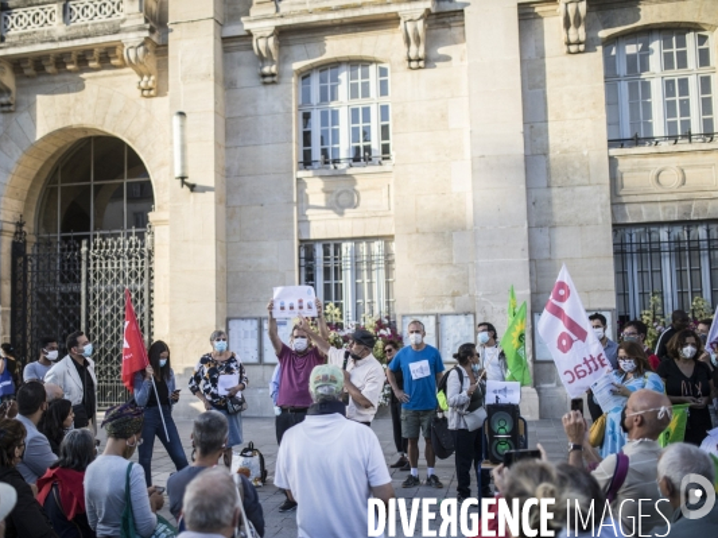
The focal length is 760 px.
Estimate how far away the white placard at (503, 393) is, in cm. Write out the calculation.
Edges: (485, 392), (520, 392)
Real size ≈ 36.3 cm
Size in pixels = 520 − 485 = 35 px
Distance from the camera = focal length × real size / size in pixels = 760 × 36.3 / 35 = 788.2 cm
